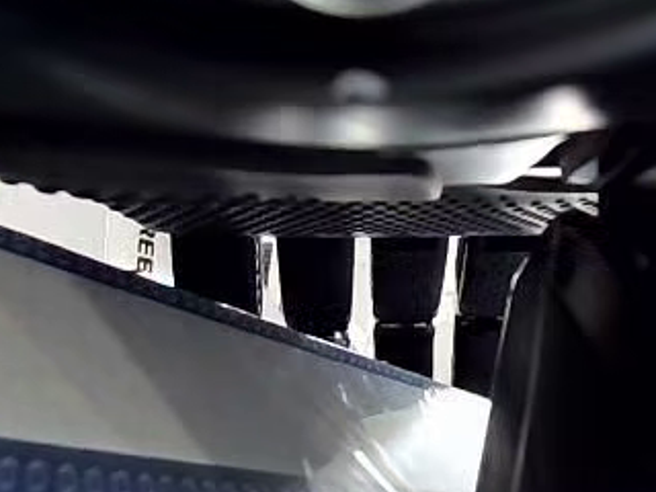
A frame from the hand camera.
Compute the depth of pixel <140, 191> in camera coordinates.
6.7 centimeters.
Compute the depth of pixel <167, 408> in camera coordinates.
6.8 centimeters.
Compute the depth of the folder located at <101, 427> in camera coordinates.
6.1 centimeters.
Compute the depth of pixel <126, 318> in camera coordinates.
7.5 centimeters.
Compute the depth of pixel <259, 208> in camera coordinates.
8.5 centimeters.
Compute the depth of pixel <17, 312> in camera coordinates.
6.6 centimeters.
